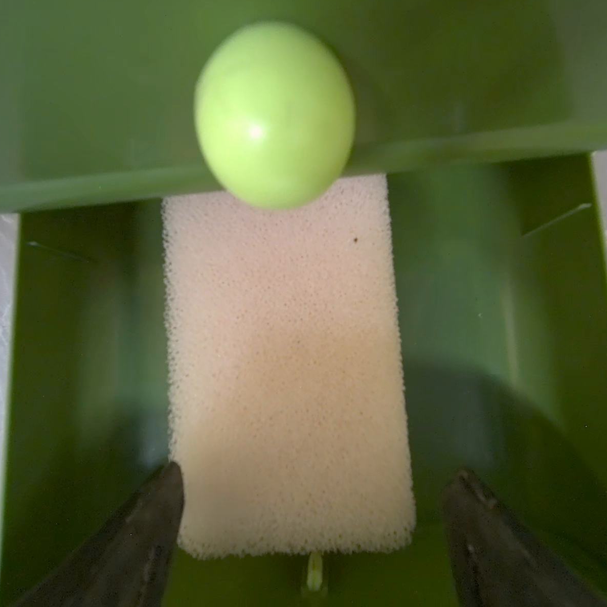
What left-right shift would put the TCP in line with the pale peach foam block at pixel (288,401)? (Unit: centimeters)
Best guess: 0.5 centimetres to the left.
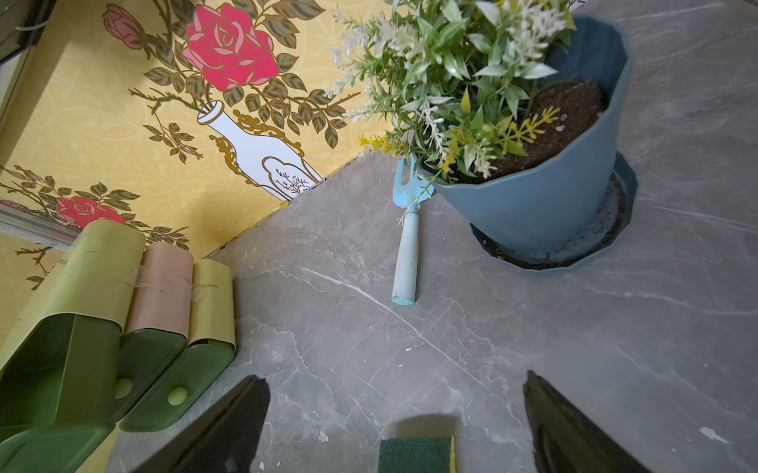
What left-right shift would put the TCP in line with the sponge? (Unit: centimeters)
Best guess: 1.9 centimetres to the right.
